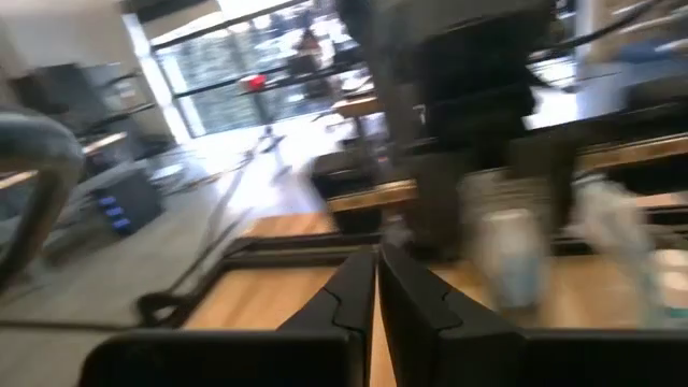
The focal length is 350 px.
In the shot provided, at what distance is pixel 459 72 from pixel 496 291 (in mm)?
95

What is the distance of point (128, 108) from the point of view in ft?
13.040

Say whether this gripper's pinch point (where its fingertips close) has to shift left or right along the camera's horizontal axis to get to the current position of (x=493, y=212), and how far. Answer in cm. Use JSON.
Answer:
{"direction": "right", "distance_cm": 5.1}

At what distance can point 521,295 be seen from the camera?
0.127 meters

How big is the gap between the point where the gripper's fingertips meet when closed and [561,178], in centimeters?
8.7

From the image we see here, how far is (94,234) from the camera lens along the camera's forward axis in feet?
11.521

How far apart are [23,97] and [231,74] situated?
201.4 centimetres

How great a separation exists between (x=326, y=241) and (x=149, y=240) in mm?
2962

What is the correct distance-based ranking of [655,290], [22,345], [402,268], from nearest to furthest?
[402,268]
[655,290]
[22,345]

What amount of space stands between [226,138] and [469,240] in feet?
16.124

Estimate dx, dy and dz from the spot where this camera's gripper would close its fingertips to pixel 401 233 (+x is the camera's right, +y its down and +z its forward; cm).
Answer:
(7.7, 3.9, 44.1)

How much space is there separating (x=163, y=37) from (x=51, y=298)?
10.814 feet

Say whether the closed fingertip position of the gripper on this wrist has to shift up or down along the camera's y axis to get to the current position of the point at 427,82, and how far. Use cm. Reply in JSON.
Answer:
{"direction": "up", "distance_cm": 7.1}

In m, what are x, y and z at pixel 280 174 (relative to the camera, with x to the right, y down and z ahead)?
(-0.706, -0.236, 3.718)

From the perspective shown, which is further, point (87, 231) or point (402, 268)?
point (87, 231)

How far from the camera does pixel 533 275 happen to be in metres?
0.128

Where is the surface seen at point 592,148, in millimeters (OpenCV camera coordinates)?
(107, -21, 149)

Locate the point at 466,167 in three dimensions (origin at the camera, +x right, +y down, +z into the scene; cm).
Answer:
(5.3, -1.3, 15.3)

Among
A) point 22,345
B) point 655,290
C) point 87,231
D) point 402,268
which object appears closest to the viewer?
point 402,268

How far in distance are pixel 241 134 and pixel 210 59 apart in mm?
985

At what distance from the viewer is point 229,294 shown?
578mm

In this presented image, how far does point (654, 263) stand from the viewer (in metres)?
0.298

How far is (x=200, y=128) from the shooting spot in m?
4.742

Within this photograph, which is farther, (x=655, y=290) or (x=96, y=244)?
(x=96, y=244)

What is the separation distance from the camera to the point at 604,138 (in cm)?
14.7

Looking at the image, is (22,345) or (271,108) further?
(271,108)

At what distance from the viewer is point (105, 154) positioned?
11.075ft
